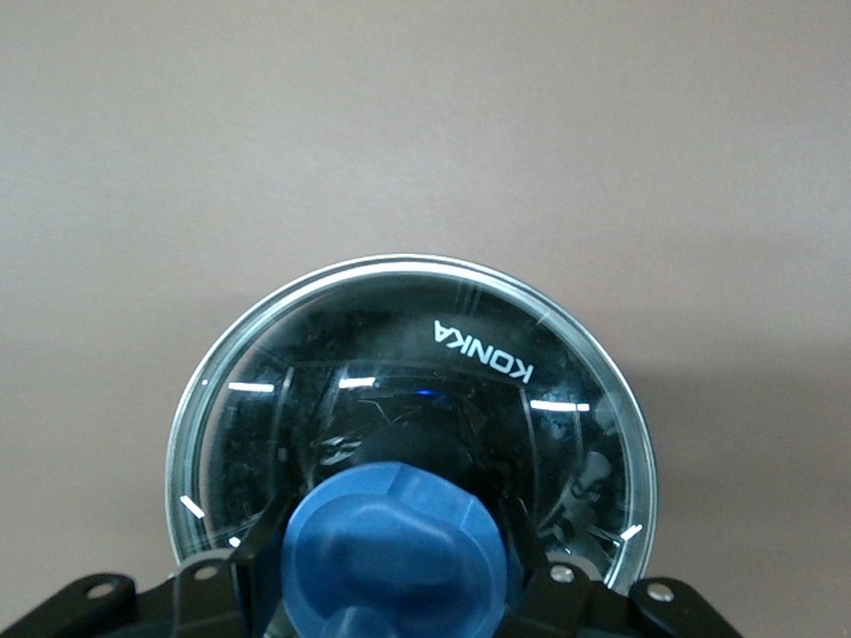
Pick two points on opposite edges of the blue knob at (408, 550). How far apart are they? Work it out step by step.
Physical span ~ 5.5 cm
Edges: (282, 550), (505, 550)
Span in pixels = 505 - 282 = 223 px
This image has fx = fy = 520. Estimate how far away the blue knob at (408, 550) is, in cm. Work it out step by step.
Distance = focal length * physical span / span in pixels = 520 * 5.5 / 223 = 12.8 cm
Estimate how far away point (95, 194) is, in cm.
27.0
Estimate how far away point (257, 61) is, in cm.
26.0
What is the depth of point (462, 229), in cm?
26.4
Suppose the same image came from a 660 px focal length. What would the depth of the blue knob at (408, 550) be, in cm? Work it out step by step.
Distance = focal length * physical span / span in pixels = 660 * 5.5 / 223 = 16.3 cm
